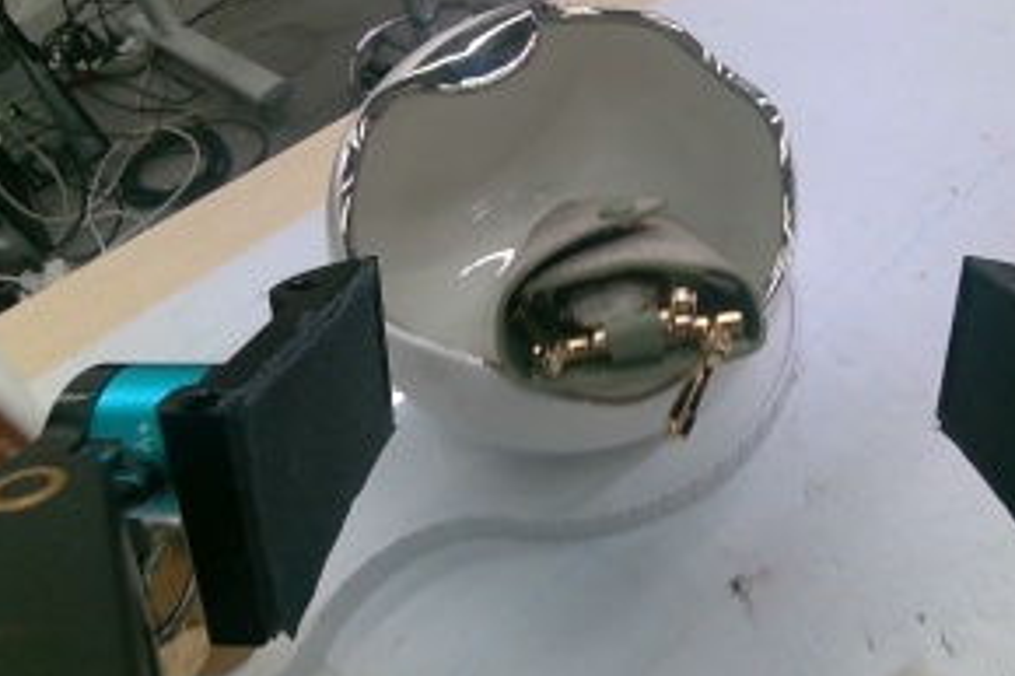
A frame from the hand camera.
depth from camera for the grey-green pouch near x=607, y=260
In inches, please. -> Looks like 6.6 in.
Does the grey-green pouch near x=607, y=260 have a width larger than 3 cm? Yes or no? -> yes
